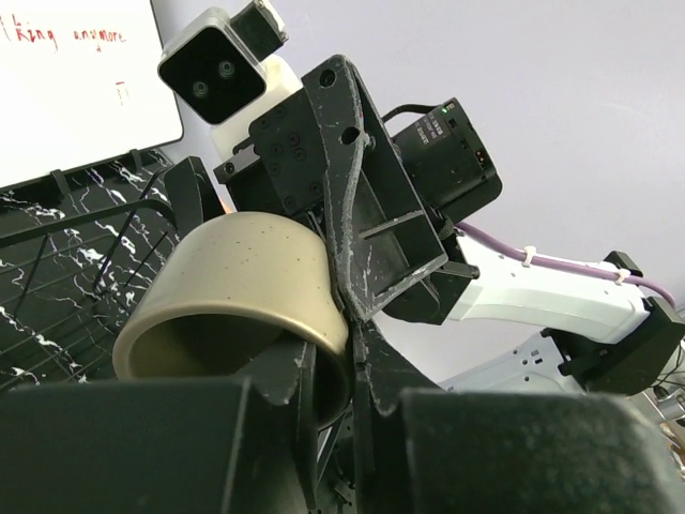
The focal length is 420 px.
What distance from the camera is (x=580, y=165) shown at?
619 mm

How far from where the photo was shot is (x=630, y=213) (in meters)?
0.625

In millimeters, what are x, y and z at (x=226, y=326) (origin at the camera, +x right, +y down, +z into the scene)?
(-43, 24, 154)

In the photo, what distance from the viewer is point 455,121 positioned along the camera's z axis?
9.67 inches

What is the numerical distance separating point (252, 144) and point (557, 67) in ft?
1.758

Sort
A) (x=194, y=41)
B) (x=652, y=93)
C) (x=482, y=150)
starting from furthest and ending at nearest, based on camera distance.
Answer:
1. (x=652, y=93)
2. (x=482, y=150)
3. (x=194, y=41)

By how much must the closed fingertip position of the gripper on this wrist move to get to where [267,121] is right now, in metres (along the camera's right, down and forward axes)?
(-0.036, -0.087, 0.054)

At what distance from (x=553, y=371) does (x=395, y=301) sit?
9.54 inches

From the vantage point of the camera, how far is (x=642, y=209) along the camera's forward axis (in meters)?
0.618

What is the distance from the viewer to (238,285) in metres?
0.101

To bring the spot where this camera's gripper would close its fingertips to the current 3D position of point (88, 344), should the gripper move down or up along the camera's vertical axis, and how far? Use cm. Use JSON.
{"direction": "down", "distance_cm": 7.1}

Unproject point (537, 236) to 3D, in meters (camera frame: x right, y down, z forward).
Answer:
(0.315, -0.040, 0.676)

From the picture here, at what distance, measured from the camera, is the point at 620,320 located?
365 millimetres

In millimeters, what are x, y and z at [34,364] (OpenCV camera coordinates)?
(-302, 101, 403)

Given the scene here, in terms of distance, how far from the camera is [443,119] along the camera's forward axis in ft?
0.812

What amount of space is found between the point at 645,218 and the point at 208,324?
695 millimetres

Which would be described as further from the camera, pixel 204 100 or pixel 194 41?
pixel 204 100

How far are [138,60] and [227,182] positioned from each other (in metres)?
0.580

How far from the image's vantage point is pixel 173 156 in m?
0.766

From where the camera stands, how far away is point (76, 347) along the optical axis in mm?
440

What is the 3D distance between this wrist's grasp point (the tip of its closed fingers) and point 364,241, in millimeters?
28

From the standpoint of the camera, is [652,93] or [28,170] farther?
[652,93]

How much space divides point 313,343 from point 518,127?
626 mm

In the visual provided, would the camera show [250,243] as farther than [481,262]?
No

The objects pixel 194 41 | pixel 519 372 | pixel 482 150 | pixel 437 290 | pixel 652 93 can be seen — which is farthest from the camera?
pixel 652 93

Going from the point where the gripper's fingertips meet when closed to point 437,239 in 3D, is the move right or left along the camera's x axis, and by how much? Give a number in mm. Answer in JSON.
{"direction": "right", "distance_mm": 41}

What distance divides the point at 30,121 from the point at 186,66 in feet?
1.373
